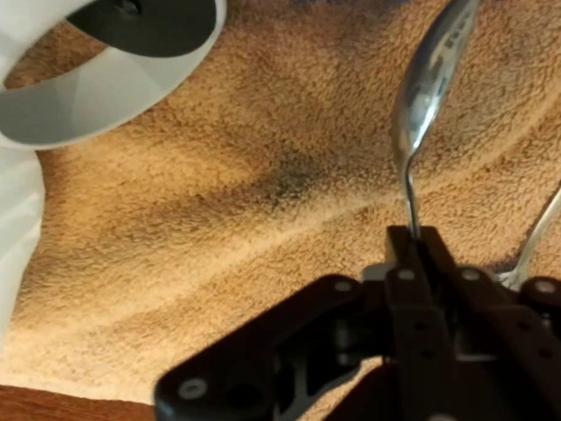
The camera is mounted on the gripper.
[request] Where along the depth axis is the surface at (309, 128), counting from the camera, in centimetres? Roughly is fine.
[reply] ~20 cm
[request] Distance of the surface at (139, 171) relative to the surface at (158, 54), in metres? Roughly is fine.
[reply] ~0.05 m
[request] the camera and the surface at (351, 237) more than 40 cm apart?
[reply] no
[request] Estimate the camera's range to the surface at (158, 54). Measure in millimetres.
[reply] ~192 mm
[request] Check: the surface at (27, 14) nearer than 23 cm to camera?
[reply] yes
